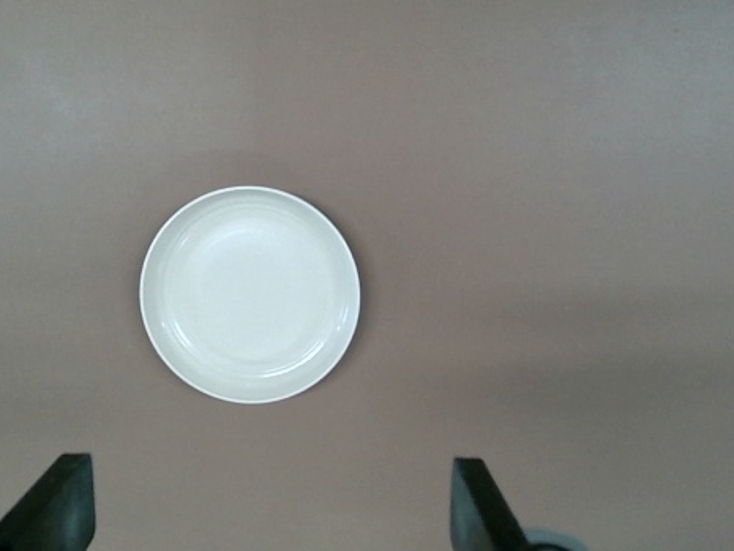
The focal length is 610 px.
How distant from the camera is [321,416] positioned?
23.23 inches

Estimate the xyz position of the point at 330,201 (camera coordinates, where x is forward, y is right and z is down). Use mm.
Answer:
(556, -34, -68)

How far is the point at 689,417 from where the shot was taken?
0.608 meters

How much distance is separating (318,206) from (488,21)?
0.222 meters

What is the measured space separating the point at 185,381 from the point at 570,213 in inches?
15.42

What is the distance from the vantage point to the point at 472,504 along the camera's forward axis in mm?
130

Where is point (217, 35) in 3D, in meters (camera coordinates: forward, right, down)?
(0.526, -0.134, -0.214)

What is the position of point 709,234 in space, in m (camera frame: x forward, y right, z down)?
(0.581, 0.312, -0.038)

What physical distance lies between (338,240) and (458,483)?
40.6 centimetres

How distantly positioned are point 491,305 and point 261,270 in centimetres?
21.6

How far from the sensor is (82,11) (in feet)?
1.690

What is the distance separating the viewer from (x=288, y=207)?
540 millimetres

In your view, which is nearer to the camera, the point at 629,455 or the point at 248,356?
the point at 248,356

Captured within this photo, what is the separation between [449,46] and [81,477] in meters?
0.492

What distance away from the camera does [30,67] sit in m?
0.521

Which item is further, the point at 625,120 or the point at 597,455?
the point at 597,455

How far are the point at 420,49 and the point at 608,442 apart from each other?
0.409 metres

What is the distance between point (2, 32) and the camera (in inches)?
20.23

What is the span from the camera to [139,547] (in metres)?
0.604

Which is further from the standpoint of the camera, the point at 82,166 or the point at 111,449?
the point at 111,449

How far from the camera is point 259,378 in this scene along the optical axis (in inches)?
22.51
